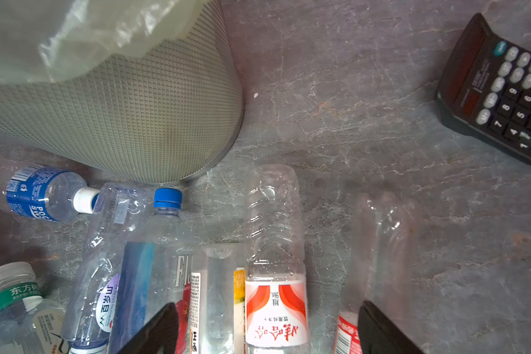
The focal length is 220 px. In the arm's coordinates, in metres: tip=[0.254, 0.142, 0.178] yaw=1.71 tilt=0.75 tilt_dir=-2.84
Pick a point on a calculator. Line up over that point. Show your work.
Calculator: at (507, 95)
Spot straight below the gripper: (285, 287)
Offset right in the image ≈ 0.252 m
Offset up in the image ≈ 0.189 m
Image right, in the arm's axes = (cos(yaw), sin(yaw)) = (cos(1.71), sin(1.71)) = (-0.139, 0.990)
Image up, in the arm's axes = (-sin(yaw), cos(yaw)) = (-0.990, -0.139)
Move = offset right × image right + offset up × image up = 0.252 × (-0.139, 0.990) + 0.189 × (-0.990, -0.139) = (-0.222, 0.223) m
New position = tip + move = (0.254, 0.142) + (-0.222, 0.223) = (0.032, 0.365) m
Length of the move = √((-0.222)² + 0.223²) = 0.315 m
Lined up before the move (within 0.02 m)? 0.315 ≥ 0.02, so no
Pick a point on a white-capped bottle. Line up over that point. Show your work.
White-capped bottle: at (26, 189)
Spot straight below the gripper: (285, 287)
Offset right in the image ≈ -0.298 m
Offset up in the image ≈ 0.094 m
Image right, in the arm's axes = (cos(yaw), sin(yaw)) = (cos(1.71), sin(1.71)) = (-0.139, 0.990)
Image up, in the arm's axes = (-sin(yaw), cos(yaw)) = (-0.990, -0.139)
Move = offset right × image right + offset up × image up = -0.298 × (-0.139, 0.990) + 0.094 × (-0.990, -0.139) = (-0.052, -0.308) m
New position = tip + move = (0.254, 0.142) + (-0.052, -0.308) = (0.202, -0.166) m
Length of the move = √((-0.052)² + (-0.308)²) = 0.312 m
Lined up before the move (within 0.02 m)? 0.312 ≥ 0.02, so no
